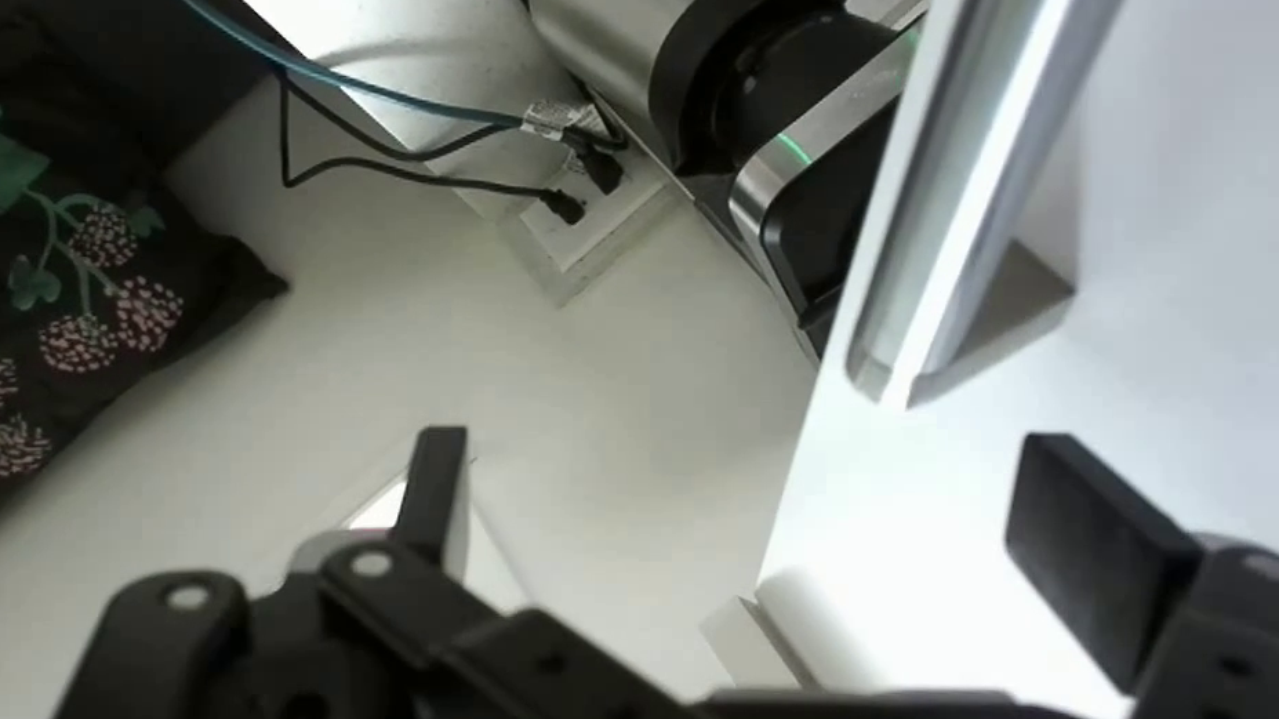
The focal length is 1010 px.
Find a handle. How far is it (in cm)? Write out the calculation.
Position in the image: (1007, 116)
Edge pixels: (909, 73), (1056, 140)
Span in the image = √((1056 - 909)² + (140 - 73)²) = 162 px
Physical span ≈ 2.0 cm
Distance = focal length × physical span / span in the image = 1010 × 2.0 / 162 = 12.5 cm
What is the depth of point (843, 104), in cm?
49.5
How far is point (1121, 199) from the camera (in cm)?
14.1
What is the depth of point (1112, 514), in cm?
13.1
